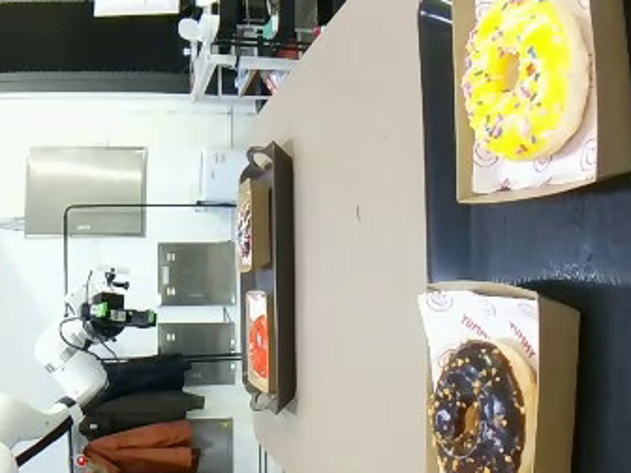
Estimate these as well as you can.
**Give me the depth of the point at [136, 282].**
The depth is 165.1in.

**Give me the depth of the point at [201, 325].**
The depth is 167.2in.

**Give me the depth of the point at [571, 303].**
The depth is 13.6in.

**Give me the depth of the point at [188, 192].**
The depth is 170.6in.

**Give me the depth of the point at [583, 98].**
The depth is 11.9in.

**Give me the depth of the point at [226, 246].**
The depth is 171.4in.

